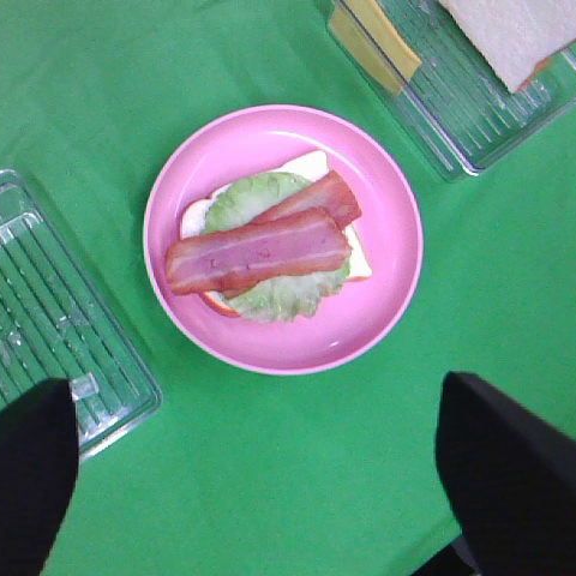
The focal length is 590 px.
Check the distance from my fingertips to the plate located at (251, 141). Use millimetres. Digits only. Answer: 367
